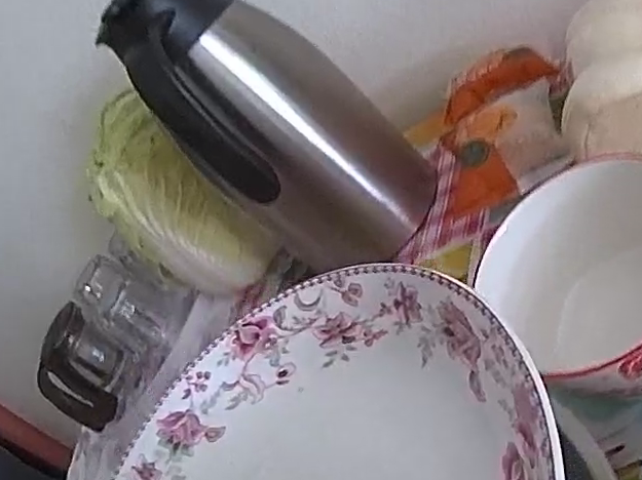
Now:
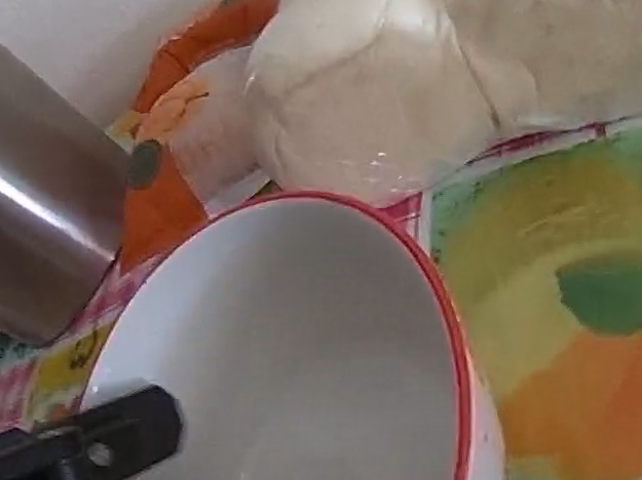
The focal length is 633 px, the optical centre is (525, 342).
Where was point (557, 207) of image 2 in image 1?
out of view
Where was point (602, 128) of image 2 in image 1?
out of view
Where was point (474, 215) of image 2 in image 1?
out of view
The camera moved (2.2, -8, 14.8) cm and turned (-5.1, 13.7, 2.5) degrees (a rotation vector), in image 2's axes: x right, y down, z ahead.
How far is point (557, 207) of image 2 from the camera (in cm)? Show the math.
In image 1: out of view, so can't triangulate
Depth ≈ 18.0 cm
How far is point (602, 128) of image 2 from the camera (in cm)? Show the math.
In image 1: out of view, so can't triangulate
Depth ≈ 18.7 cm
